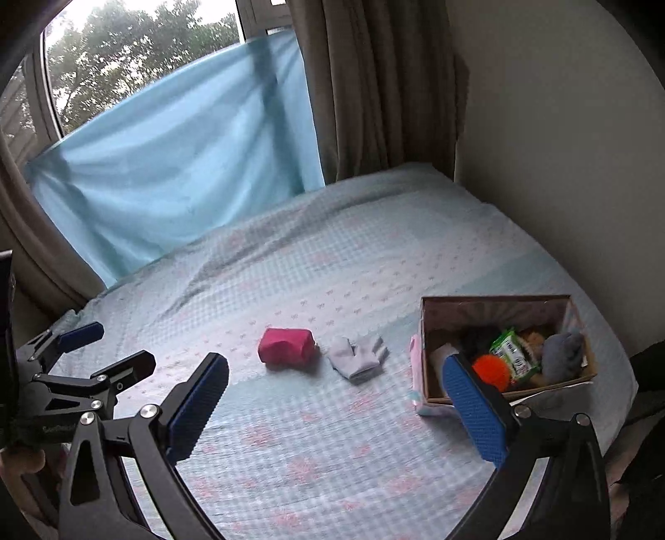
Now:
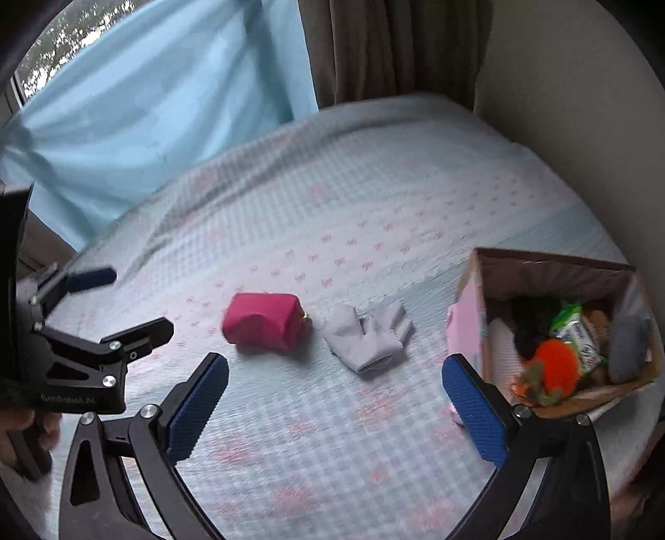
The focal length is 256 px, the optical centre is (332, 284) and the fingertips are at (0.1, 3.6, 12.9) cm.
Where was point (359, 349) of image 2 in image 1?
[350, 364]
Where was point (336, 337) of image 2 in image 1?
[335, 357]
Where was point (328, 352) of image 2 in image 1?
[330, 368]
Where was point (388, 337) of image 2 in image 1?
[370, 357]
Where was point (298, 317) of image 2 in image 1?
[311, 344]
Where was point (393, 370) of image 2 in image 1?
[374, 379]
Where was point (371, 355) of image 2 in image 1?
[358, 367]
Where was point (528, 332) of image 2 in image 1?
[470, 352]
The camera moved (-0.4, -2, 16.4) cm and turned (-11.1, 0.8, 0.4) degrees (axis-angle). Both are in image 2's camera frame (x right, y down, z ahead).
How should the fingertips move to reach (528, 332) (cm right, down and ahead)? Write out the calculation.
In image 1: (470, 352)
Lens distortion: too large to triangulate
Depth by eye ≈ 23.6 cm
Right of the camera ≈ 23.6 cm
Down from the camera ≈ 5.8 cm
From the fingertips = (right, down, depth) − fingertips = (23.6, 5.8, 23.6) − (0.1, 3.6, 12.9) = (23.5, 2.2, 10.7) cm
Would the fingertips close on that exact spot? no
